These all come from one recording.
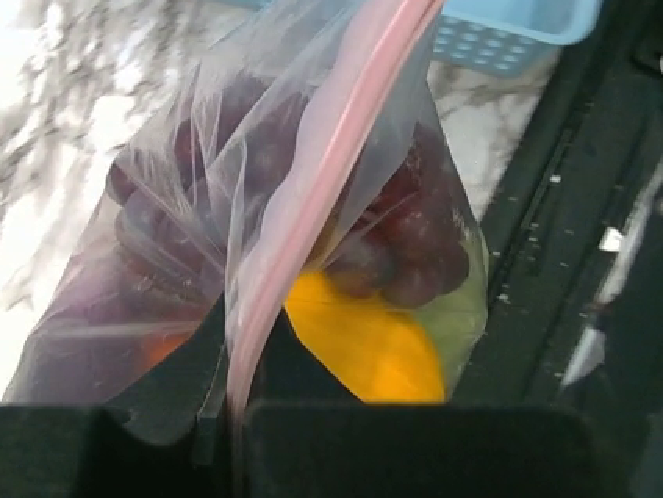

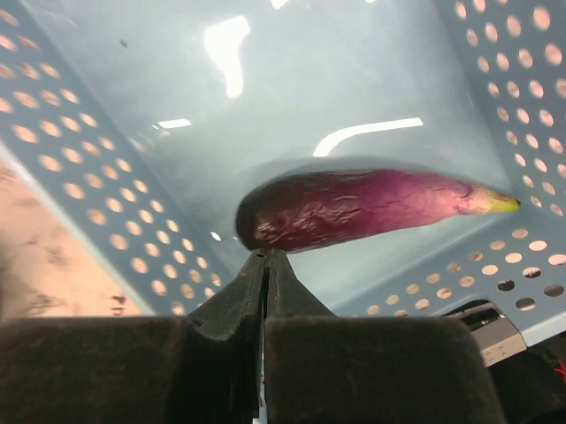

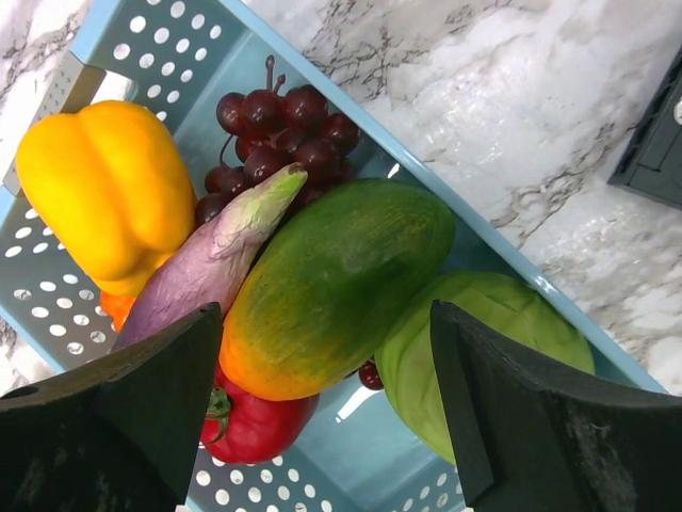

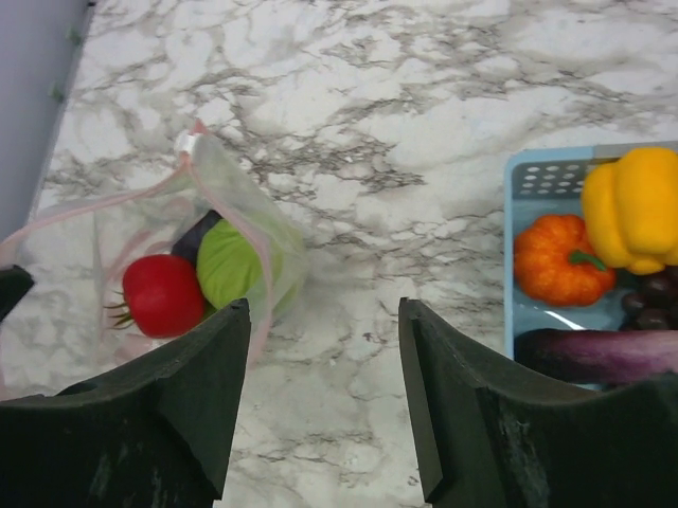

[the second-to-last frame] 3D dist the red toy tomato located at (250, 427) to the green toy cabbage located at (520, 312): 14.7 cm
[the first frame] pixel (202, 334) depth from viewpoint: 10.8 cm
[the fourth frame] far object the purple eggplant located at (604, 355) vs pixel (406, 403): pixel (406, 403)
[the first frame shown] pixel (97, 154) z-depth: 41.4 cm
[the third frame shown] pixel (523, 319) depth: 15.6 cm
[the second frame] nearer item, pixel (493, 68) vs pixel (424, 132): pixel (493, 68)
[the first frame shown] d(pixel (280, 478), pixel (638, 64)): 47.8 cm
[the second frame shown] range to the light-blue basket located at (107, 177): 17.9 cm
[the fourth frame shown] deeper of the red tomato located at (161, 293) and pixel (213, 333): the red tomato located at (161, 293)
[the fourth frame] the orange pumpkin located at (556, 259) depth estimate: 33.6 cm
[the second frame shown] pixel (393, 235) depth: 23.5 cm
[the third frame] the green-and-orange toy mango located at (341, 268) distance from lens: 14.4 cm
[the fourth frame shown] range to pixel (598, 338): 30.9 cm
